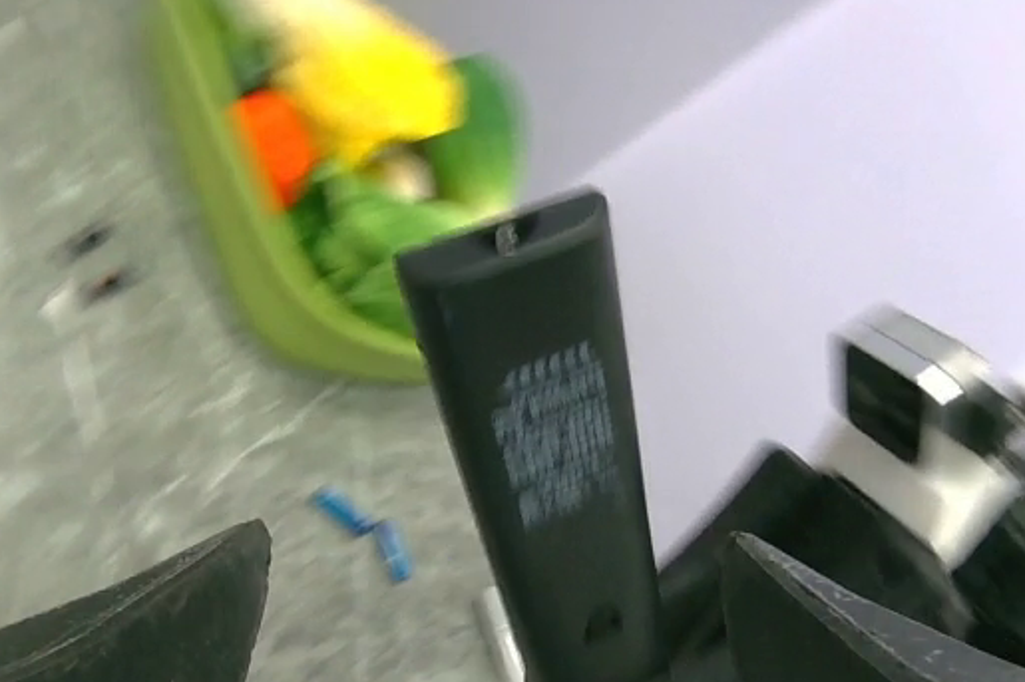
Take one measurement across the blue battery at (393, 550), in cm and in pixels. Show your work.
Actual size ≈ 4.1 cm
Edges: (382, 524), (405, 579)
Size in pixels = √((405 − 382)² + (579 − 524)²) = 60 px
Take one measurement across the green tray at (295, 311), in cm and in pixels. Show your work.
Actual size ≈ 27.5 cm
Edges: (153, 23), (355, 374)
Size in pixels = √((355 − 153)² + (374 − 23)²) = 405 px
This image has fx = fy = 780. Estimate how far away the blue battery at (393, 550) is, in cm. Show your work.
Depth = focal length × actual size ÷ size in pixels = 780 × 4.1 ÷ 60 = 53.3 cm
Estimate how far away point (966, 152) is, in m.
0.76
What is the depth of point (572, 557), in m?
0.21
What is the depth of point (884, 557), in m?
0.24
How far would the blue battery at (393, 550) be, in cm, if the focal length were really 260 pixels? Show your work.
Depth = focal length × actual size ÷ size in pixels = 260 × 4.1 ÷ 60 = 17.8 cm
